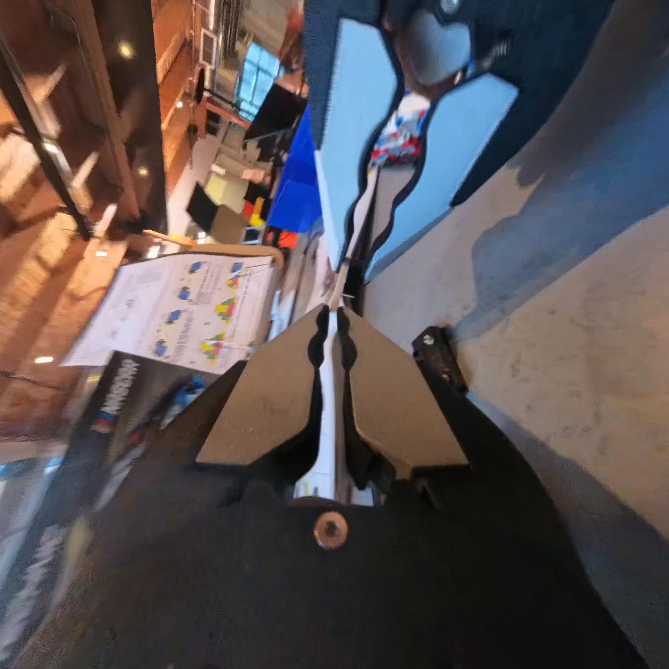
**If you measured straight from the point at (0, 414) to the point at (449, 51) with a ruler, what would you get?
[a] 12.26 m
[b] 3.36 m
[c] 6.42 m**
c

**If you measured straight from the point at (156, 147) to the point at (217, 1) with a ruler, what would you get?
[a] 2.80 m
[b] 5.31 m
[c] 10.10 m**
a

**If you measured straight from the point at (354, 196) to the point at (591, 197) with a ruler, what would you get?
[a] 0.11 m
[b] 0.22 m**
a

